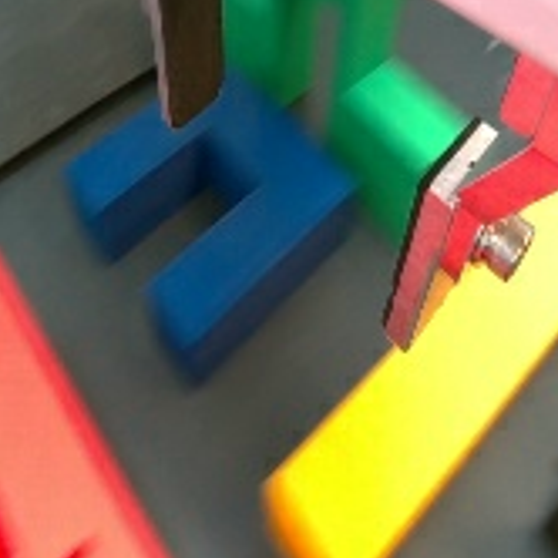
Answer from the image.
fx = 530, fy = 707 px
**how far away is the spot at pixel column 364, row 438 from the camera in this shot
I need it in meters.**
About 0.19 m

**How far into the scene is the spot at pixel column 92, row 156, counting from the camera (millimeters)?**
About 252 mm

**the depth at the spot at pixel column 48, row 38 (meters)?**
About 0.29 m

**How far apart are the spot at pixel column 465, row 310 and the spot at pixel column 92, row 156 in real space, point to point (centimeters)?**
About 18 cm

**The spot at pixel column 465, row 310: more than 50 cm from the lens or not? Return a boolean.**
False

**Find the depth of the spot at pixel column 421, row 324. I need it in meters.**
About 0.13 m

